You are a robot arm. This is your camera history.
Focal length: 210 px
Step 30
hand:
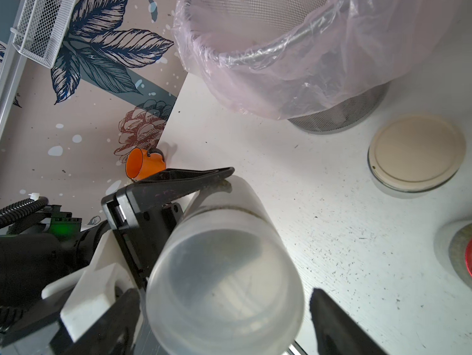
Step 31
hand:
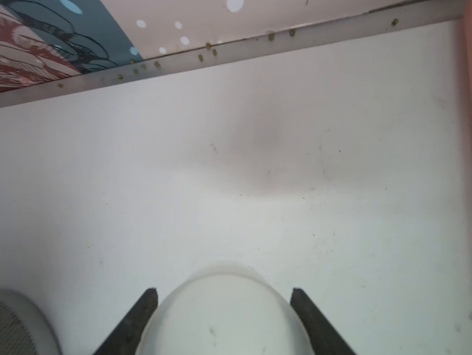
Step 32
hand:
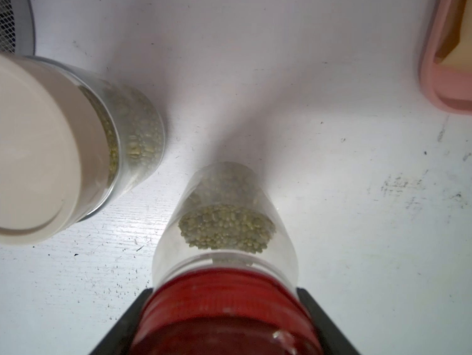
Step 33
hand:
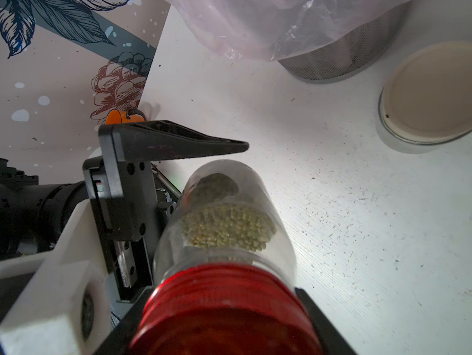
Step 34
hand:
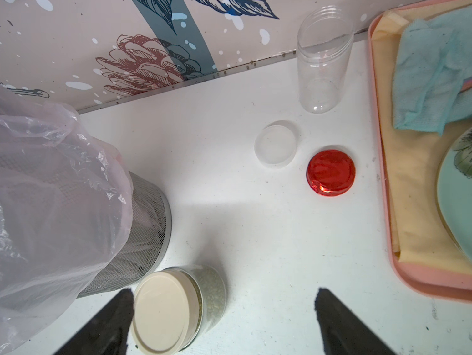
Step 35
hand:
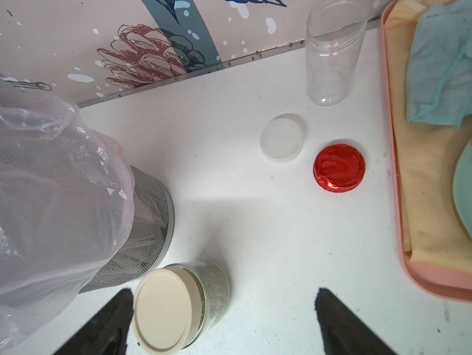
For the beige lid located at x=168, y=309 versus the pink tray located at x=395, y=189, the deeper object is the pink tray.
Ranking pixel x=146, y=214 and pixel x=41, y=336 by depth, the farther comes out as pixel x=41, y=336.
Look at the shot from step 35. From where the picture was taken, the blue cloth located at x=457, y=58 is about 28.0 cm away.
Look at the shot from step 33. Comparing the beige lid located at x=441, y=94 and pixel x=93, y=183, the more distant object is the beige lid located at x=441, y=94.
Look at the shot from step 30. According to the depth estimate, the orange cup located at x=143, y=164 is 57.7 cm from the camera.
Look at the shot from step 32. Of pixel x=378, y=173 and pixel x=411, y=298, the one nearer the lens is pixel x=378, y=173.
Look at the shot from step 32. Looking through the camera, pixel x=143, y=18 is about 17.2 cm away.
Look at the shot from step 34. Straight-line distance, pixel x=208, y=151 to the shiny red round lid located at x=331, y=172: 21.3 cm.
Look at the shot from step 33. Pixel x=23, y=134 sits 49.9 cm from the camera.
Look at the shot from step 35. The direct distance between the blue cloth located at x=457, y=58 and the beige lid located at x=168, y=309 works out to 44.1 cm.
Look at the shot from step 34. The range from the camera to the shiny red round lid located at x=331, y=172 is 31.1 cm.
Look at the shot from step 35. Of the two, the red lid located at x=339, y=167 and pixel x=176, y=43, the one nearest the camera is the red lid located at x=339, y=167.
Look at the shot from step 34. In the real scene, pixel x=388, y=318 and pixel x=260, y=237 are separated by 17.2 cm, point to point.
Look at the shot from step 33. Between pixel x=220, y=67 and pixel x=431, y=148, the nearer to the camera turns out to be pixel x=431, y=148.
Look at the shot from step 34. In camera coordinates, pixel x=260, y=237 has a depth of 32.9 cm.
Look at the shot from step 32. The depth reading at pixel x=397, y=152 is 20.1 cm.
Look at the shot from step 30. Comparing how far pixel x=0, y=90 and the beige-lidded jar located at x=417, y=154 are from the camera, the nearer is the beige-lidded jar located at x=417, y=154.
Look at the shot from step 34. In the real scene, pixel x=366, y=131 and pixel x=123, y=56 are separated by 49.0 cm, point to point.
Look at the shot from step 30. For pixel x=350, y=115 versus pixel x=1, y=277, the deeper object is pixel x=350, y=115.
